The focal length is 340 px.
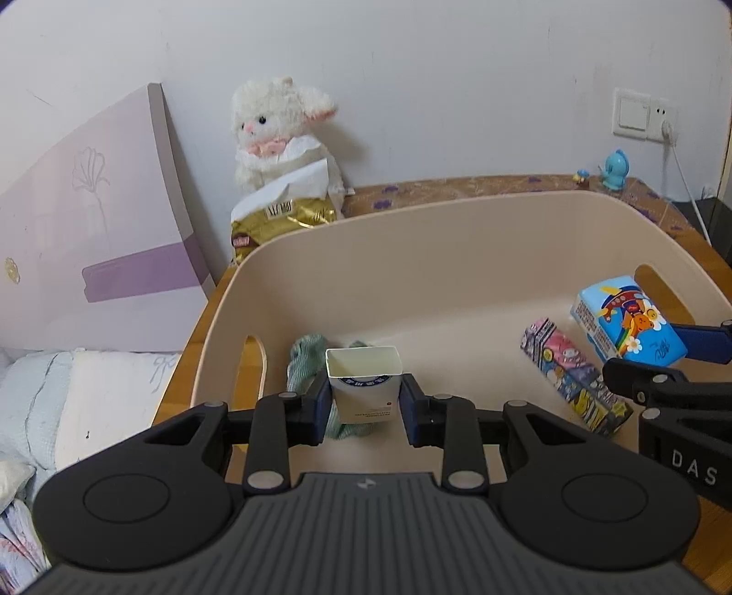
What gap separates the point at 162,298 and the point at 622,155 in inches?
34.66

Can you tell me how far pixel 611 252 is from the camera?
22.5 centimetres

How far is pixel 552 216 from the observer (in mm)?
235

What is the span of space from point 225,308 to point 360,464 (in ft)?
0.440

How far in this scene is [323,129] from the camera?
1.618 ft

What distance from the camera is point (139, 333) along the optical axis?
65.5 centimetres

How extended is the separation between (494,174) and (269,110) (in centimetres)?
37.3

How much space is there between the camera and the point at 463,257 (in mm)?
253

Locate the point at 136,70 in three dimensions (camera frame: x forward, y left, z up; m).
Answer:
(0.393, 0.404, 0.399)

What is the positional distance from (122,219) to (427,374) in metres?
0.596

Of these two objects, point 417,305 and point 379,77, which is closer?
point 417,305

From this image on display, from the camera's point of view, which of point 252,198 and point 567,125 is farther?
point 567,125

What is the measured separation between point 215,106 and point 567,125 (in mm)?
584

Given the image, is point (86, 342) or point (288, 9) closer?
point (288, 9)

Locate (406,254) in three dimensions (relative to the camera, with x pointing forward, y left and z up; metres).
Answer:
(0.249, -0.029, 0.032)

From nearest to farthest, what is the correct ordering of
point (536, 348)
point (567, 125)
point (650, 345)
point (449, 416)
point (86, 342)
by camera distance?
1. point (449, 416)
2. point (650, 345)
3. point (536, 348)
4. point (567, 125)
5. point (86, 342)

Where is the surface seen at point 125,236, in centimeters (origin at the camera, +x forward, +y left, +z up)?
(52.3, 45.9, 11.8)

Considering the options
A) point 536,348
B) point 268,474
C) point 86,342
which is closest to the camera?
point 268,474

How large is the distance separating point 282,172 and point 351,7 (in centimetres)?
27.6

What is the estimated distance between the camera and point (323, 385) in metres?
0.130

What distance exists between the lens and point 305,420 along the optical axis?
0.099 meters

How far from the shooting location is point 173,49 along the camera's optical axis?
0.381 m

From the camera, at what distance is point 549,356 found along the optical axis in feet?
0.758
